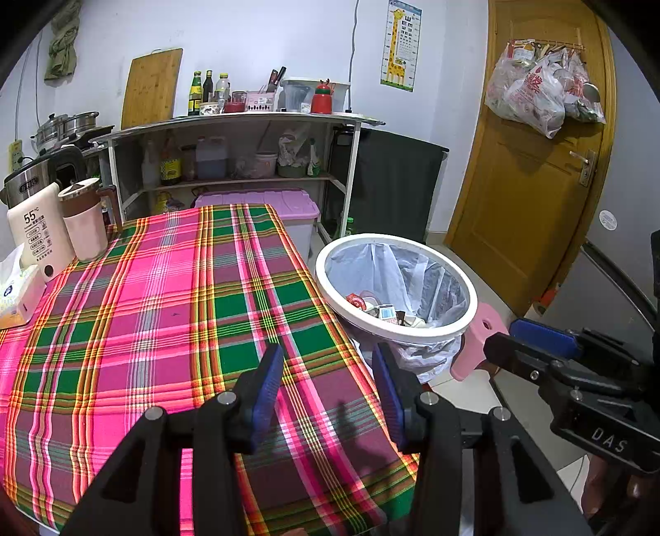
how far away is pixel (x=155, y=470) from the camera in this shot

4.1 cm.

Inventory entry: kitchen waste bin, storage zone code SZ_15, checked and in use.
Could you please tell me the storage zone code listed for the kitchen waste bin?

The storage zone code listed for the kitchen waste bin is SZ_15.

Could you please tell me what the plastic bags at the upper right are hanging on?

The plastic bags are hanging on the wooden door.

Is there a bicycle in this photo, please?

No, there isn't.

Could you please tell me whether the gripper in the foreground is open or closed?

It is open.

